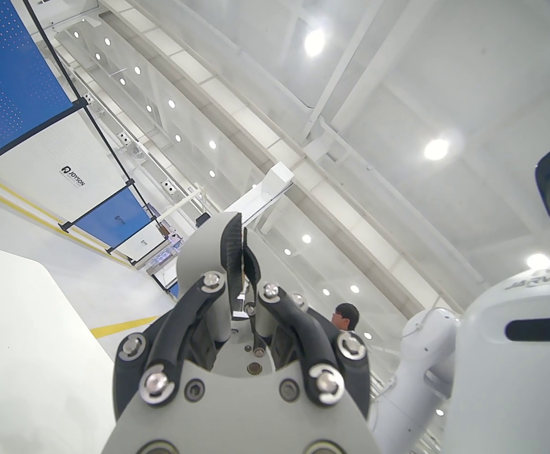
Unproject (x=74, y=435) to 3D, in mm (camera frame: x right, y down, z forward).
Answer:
(-278, 293, 244)

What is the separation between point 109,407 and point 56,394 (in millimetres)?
114

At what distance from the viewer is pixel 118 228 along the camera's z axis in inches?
142.45

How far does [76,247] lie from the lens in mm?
2542

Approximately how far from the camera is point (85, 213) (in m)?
2.831

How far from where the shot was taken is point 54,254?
1.907 metres

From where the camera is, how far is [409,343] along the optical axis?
0.439 m

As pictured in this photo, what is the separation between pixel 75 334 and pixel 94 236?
3.812 m

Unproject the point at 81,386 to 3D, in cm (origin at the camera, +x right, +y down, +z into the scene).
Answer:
(-34.0, 28.3, 32.8)

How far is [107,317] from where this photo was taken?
6.777ft

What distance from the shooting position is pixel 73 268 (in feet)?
6.842

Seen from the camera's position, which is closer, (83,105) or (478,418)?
(478,418)

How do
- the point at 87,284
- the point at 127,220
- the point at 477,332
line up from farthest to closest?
1. the point at 127,220
2. the point at 87,284
3. the point at 477,332

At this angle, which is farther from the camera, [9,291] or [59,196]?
[59,196]

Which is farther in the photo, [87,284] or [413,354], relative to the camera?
[87,284]

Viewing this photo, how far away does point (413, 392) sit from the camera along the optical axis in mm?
369

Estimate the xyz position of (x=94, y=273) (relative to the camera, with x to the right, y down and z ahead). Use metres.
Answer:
(-2.291, 0.588, 2.525)

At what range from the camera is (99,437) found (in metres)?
0.277

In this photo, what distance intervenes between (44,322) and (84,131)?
2.520 m

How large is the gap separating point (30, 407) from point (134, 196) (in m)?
3.759

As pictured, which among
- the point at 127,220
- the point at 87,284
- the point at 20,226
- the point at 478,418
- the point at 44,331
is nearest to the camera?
the point at 478,418

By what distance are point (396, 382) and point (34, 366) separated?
60.6 cm

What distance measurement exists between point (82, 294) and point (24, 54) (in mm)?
2020
